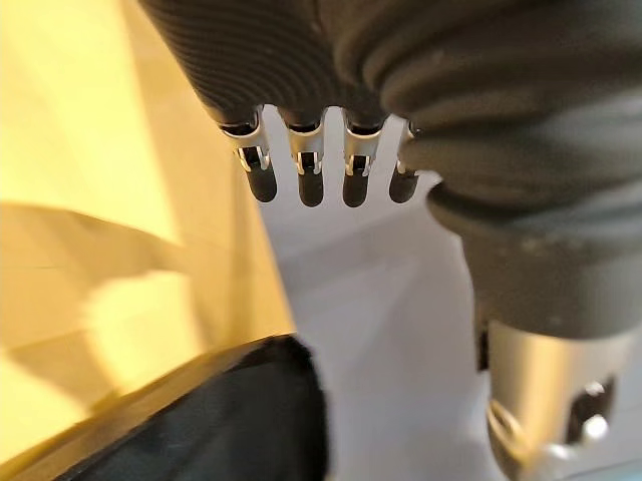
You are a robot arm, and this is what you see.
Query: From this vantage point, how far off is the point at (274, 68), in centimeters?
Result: 7.4 cm
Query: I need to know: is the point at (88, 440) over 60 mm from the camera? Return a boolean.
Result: true
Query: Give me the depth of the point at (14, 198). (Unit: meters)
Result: 0.132 m
